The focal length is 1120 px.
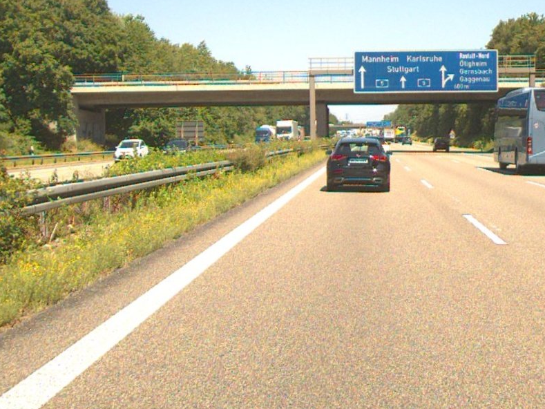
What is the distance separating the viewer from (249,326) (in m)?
9.14

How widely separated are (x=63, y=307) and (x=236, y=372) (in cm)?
326

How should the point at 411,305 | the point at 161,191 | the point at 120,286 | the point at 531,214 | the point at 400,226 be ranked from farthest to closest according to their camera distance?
the point at 161,191, the point at 531,214, the point at 400,226, the point at 120,286, the point at 411,305

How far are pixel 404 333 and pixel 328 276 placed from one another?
342 centimetres

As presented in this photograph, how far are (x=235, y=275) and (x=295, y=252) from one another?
7.92 feet

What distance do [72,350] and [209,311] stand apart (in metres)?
1.95

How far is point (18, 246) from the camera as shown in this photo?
13.3 metres

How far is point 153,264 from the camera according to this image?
13608 millimetres

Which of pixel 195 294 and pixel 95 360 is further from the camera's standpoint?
pixel 195 294

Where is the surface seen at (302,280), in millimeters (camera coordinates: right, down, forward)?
(324, 776, 12132)

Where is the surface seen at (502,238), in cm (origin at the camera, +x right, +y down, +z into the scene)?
(350, 50, 1679)

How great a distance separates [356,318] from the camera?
31.0ft

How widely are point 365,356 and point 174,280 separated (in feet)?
14.7

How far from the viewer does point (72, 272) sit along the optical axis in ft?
37.9

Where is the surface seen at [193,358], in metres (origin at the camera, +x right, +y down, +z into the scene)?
(-0.54, 1.01, 7.88)

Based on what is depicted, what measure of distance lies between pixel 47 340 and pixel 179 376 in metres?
1.77

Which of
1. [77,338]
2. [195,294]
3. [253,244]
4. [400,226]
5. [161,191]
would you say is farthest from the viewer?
[161,191]

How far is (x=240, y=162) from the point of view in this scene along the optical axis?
37.2 meters

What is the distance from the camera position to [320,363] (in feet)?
25.2

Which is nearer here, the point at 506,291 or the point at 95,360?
the point at 95,360

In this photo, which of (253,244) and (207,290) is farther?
(253,244)

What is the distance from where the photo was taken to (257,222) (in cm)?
1961

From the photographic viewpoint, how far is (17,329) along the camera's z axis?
9425 mm
